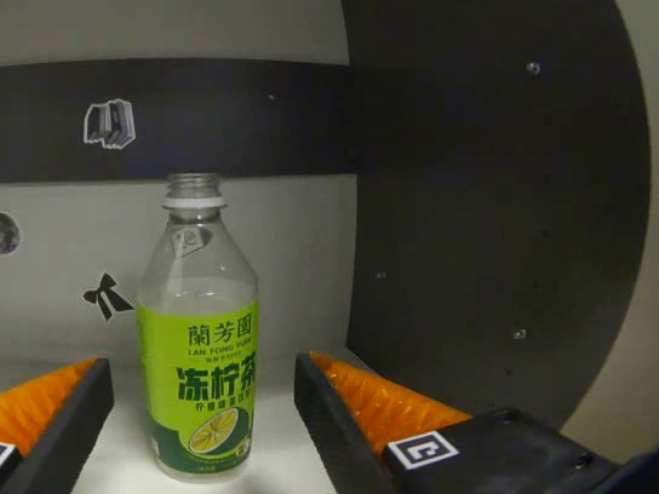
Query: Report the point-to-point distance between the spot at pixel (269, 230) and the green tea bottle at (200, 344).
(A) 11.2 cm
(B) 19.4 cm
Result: B
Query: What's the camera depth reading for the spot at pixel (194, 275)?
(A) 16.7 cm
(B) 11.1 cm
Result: A
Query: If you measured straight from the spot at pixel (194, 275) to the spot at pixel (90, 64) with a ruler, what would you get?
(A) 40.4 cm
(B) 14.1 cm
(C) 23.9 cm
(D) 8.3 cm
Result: C
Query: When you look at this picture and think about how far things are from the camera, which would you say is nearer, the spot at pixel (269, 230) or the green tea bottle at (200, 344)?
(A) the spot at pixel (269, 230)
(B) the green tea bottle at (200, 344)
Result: B
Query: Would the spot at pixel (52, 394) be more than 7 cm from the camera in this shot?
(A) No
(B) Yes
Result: B
